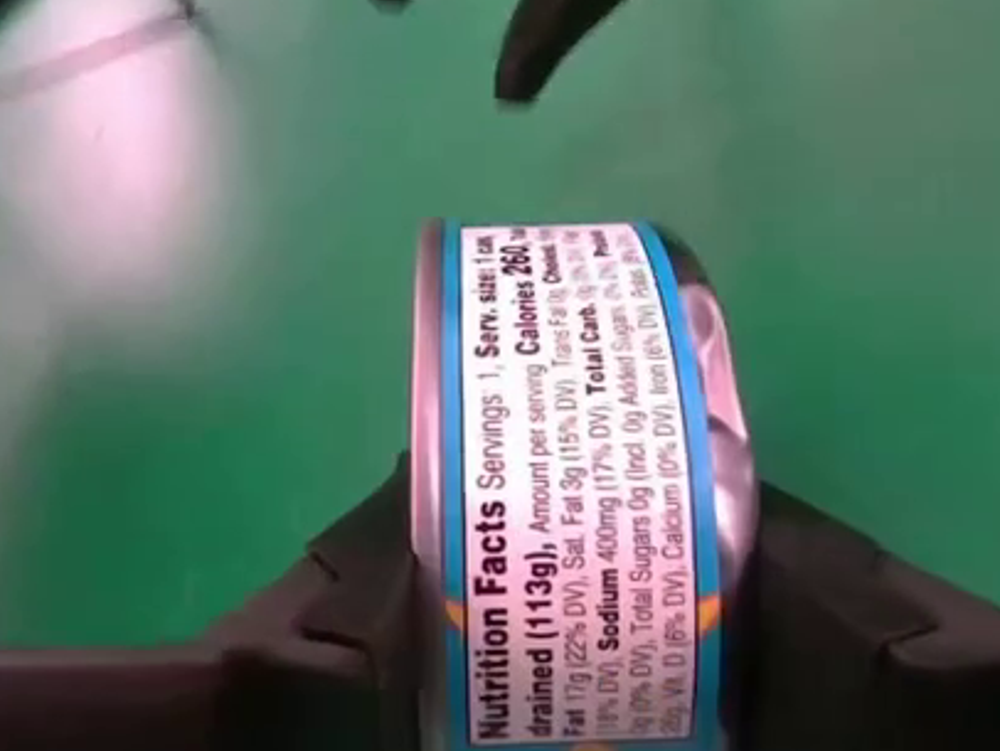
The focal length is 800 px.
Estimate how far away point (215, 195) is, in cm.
29.7
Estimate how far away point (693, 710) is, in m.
0.078
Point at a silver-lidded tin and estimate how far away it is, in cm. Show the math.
Pixel: (582, 456)
Endpoints: (412, 504), (754, 504)
Size in the image = 754 − 412 = 342 px
Actual size ≈ 3.4 cm
Depth = focal length × actual size / size in the image = 800 × 3.4 / 342 = 8.0 cm
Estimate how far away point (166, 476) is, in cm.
22.2
